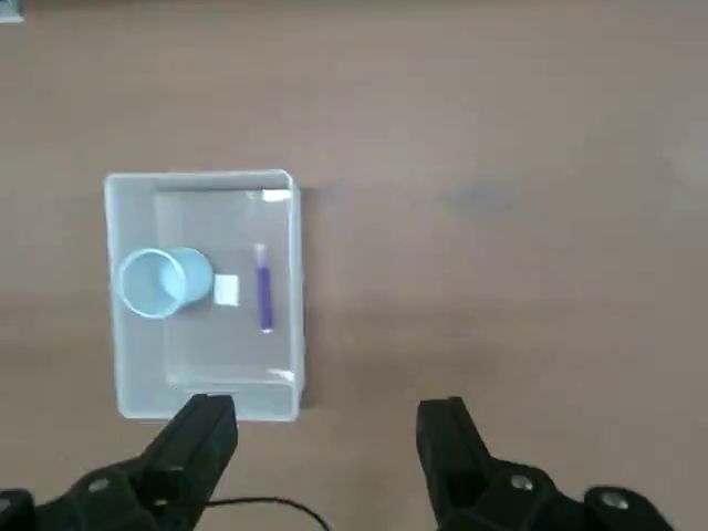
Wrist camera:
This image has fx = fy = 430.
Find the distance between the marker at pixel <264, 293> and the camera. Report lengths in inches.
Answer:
Looks like 25.3 in.
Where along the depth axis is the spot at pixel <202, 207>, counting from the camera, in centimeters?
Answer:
Its depth is about 63.8 cm.
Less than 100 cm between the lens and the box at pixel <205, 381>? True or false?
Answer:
True.
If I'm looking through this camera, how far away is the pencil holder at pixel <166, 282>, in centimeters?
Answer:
It's about 65.1 cm away.
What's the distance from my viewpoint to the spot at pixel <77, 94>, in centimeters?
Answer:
Around 63.5 cm.
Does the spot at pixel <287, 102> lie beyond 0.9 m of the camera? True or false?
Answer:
False.
